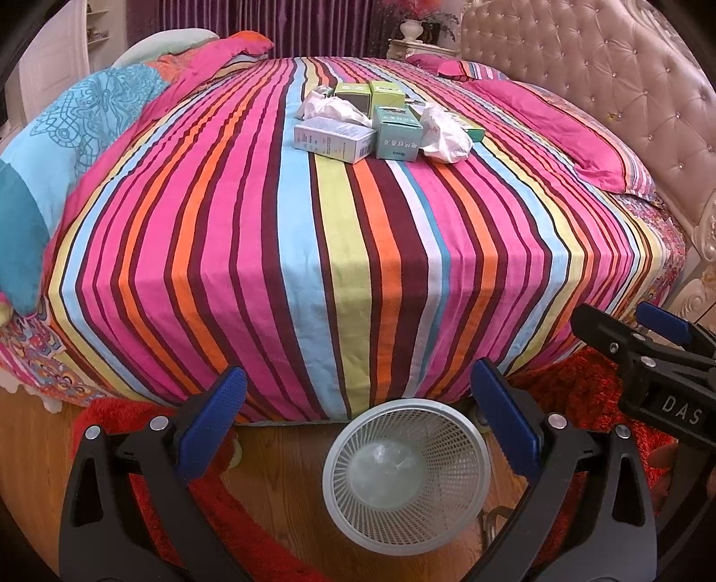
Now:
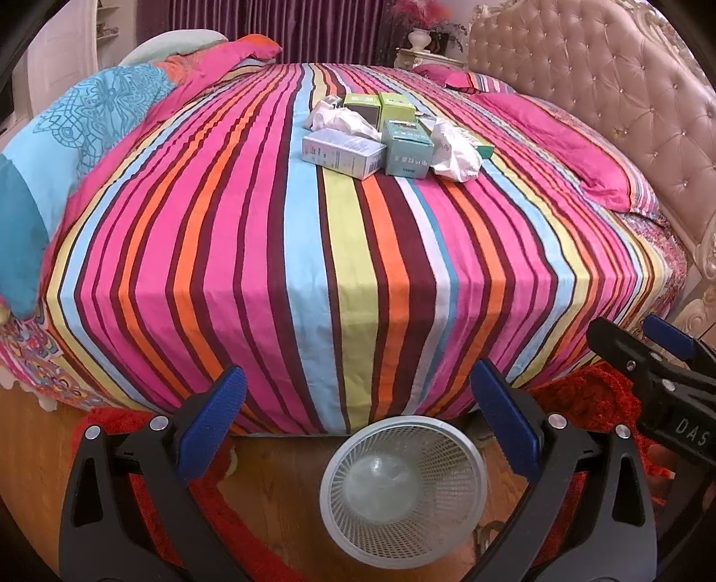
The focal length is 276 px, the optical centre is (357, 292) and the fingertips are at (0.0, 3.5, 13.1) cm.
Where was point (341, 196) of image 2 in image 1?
[333, 180]
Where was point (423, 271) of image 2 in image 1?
[414, 248]
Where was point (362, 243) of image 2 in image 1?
[354, 223]
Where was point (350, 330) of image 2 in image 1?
[344, 307]
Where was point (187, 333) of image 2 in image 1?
[186, 318]
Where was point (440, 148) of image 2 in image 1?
[429, 130]
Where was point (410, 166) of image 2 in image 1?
[400, 149]
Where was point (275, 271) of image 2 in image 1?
[270, 251]
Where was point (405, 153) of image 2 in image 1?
[395, 136]
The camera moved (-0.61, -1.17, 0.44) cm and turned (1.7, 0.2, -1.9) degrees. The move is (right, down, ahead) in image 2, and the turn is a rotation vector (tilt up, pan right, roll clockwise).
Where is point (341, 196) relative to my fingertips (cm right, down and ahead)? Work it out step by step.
Same point in image 1: (333, 180)
Lens distortion: small
With the camera's turn undone = (333, 180) rotated by (-1.7, -0.2, 1.9) degrees = (336, 189)
Shift in y = 189 - 196 = -7 px, too small to triangulate
Depth by eye ~ 25.3 cm
Right of the camera ~ -1.5 cm
Down from the camera ~ -9.2 cm
Offset = (right, down, depth) - fingertips = (-1.5, -9.2, 25.3) - (0.0, 3.5, 13.1) = (-1.5, -12.7, 12.2) cm
Would closing now pinch that exact spot? no
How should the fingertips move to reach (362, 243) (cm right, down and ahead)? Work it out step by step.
Same point in image 1: (354, 223)
Lens distortion: too large to triangulate
Depth by eye ~ 22.3 cm
Right of the camera = (x - centre x) * depth / focal length = (362 - 357) * 22.3 / 276 = 0.4 cm
Down from the camera = (y - centre y) * depth / focal length = (243 - 292) * 22.3 / 276 = -4.0 cm
Offset = (right, down, depth) - fingertips = (0.4, -4.0, 22.3) - (0.0, 3.5, 13.1) = (0.4, -7.5, 9.2) cm
Would closing now pinch that exact spot? no
